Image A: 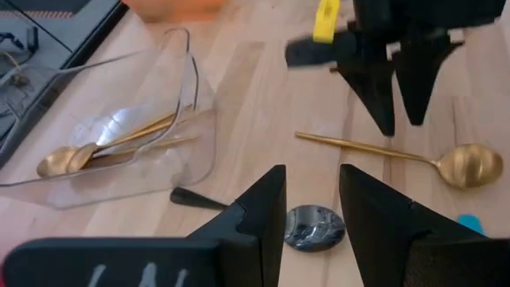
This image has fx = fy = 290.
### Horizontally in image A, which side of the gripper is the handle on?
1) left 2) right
2

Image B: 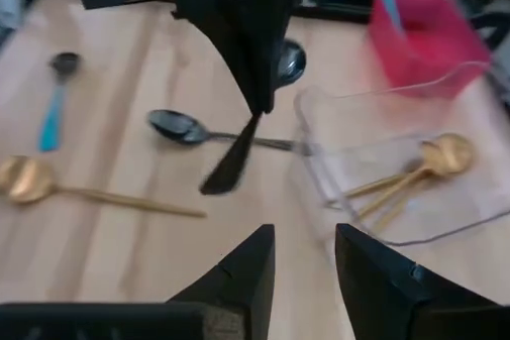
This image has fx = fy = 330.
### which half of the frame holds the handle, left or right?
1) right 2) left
2

